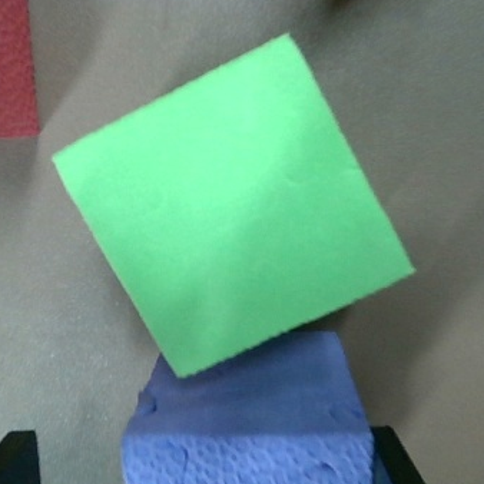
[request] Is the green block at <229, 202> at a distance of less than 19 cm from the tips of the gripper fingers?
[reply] yes
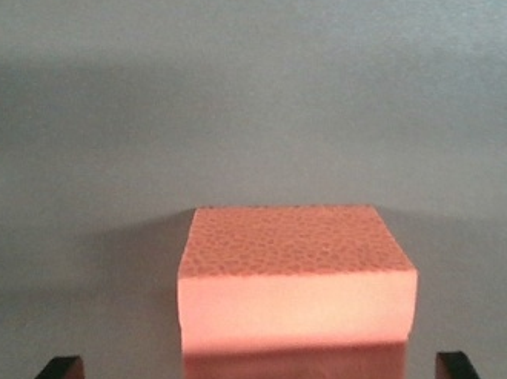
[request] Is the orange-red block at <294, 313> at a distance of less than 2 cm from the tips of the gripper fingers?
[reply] no
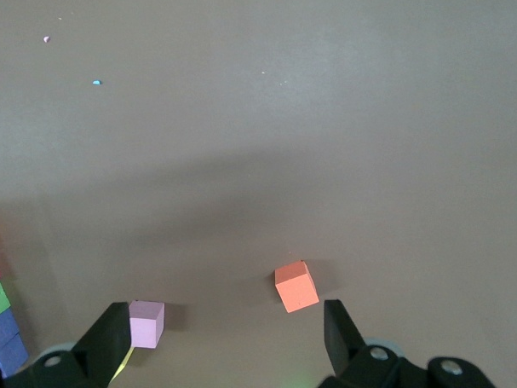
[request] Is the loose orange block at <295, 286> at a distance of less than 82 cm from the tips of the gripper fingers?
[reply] yes
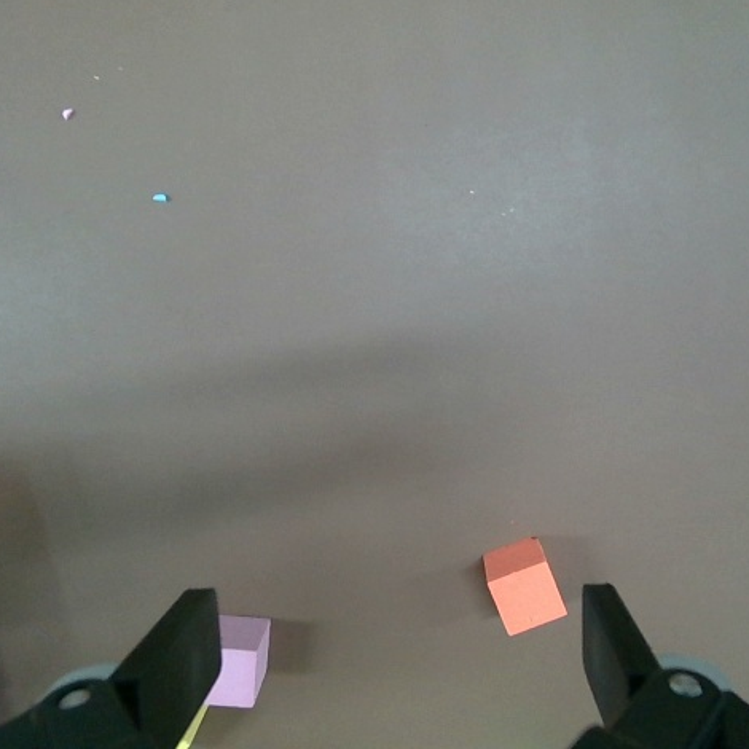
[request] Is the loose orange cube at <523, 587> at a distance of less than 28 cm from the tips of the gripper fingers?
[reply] no
